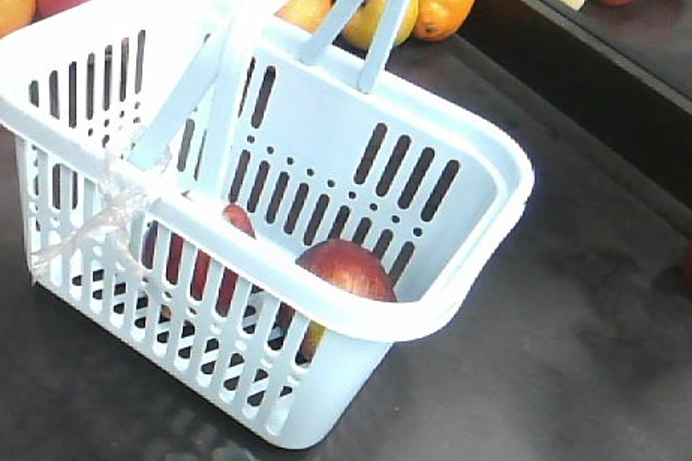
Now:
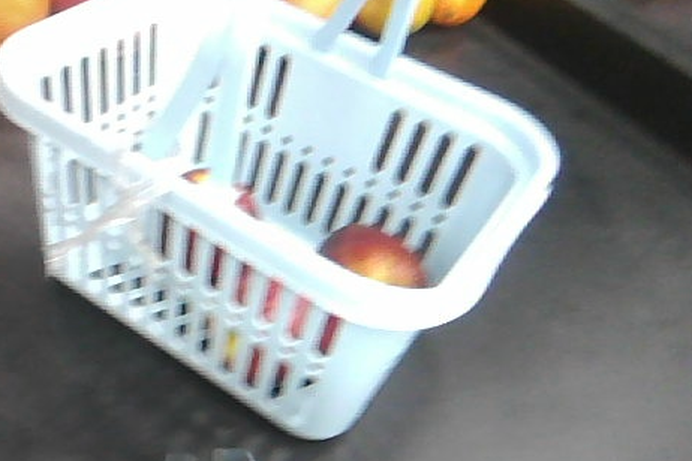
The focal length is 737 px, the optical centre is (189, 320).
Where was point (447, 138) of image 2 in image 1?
[426, 153]
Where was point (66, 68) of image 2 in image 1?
[54, 72]
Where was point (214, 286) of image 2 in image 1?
[198, 295]
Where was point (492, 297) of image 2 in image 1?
[466, 312]
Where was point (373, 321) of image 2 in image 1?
[353, 331]
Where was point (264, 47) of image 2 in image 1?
[254, 58]
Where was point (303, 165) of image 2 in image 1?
[284, 175]
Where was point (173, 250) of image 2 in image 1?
[158, 258]
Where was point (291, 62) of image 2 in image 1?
[277, 73]
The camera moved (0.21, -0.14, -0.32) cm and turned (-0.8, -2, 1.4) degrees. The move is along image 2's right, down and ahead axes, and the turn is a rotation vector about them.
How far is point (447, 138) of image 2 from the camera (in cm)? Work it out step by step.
In image 1: (426, 153)
Lens distortion: small
With the camera's turn undone = (426, 153) rotated by (0.8, 2, -1.4) degrees = (451, 134)
Shift in x = 451 − 447 = 4 px, too small to triangulate
Depth by eye ≈ 46.7 cm
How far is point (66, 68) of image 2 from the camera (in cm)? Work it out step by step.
In image 1: (54, 72)
Lens distortion: small
With the camera's turn undone = (54, 72) rotated by (0.8, 2, -1.4) degrees = (74, 65)
Shift in x = 74 − 66 = 8 px, too small to triangulate
Depth by eye ≈ 44.5 cm
